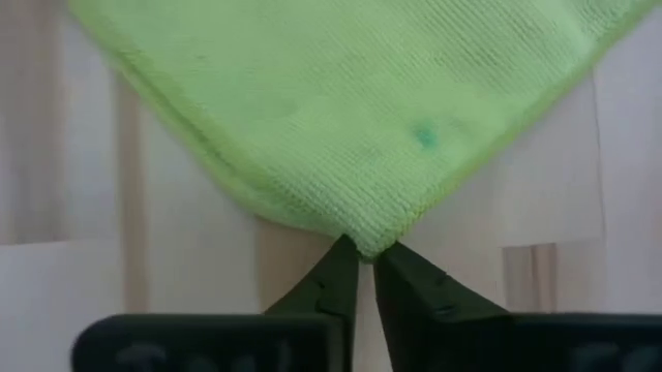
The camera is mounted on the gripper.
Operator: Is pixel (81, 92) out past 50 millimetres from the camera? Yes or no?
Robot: Yes.
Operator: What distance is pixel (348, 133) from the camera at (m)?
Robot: 0.109 metres.
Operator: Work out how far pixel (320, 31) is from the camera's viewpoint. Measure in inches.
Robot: It's roughly 4.4 inches from the lens.
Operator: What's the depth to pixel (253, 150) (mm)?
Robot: Approximately 106 millimetres.
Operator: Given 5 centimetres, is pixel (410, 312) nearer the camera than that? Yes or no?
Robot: No.
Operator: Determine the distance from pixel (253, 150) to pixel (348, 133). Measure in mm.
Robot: About 31 millimetres.
